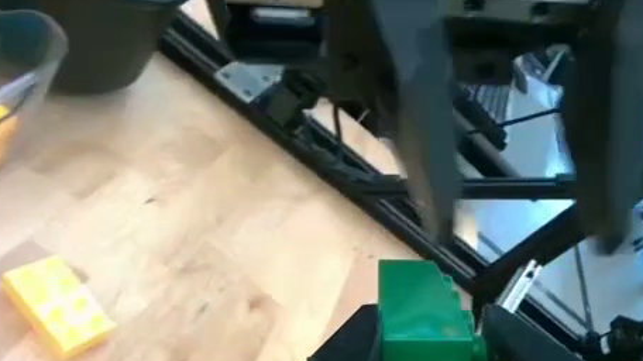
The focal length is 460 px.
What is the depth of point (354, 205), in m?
0.597
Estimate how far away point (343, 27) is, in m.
0.129
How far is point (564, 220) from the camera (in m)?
0.559
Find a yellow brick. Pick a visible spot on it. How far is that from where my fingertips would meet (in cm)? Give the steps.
Where the fingertips would meet: pixel (430, 321), depth ≈ 11.0 cm
Yellow brick: pixel (51, 298), depth ≈ 29.5 cm
Forward = object depth - fingertip depth = 29.5 - 11.0 = 18.5 cm
Right of the fingertips ≈ -23.0 cm
Down from the fingertips ≈ 1.8 cm
Total distance = sqrt(forward^2 + right^2 + down^2) = sqrt(18.5^2 + (-23.0)^2 + 1.8^2) = 29.6 cm
